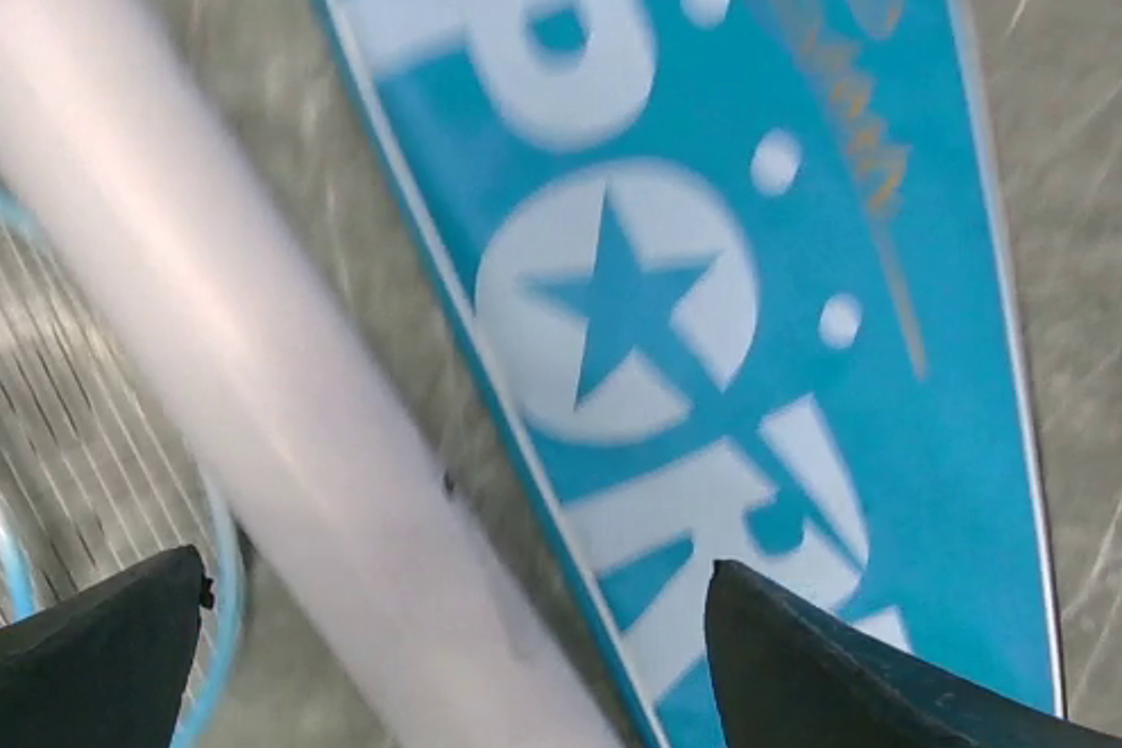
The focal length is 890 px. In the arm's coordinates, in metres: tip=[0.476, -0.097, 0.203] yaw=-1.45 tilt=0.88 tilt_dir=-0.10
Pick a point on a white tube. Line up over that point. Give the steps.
White tube: pixel (48, 53)
Going straight down, the gripper lands at: (366, 513)
Offset right in the image ≈ -0.086 m
Offset up in the image ≈ 0.122 m
Image right, in the arm's axes = (cos(yaw), sin(yaw)) = (cos(-1.45), sin(-1.45)) = (0.121, -0.993)
Image up, in the arm's axes = (-sin(yaw), cos(yaw)) = (0.993, 0.121)
Move = offset right · image right + offset up · image up = -0.086 · (0.121, -0.993) + 0.122 · (0.993, 0.121) = (0.111, 0.100) m
Target = tip + move = (0.476, -0.097) + (0.111, 0.100) = (0.587, 0.003) m
Distance to move = √(0.111² + 0.100²) = 0.149 m
Lined up before moving (within 0.02 m)? 0.149 ≥ 0.02, so no
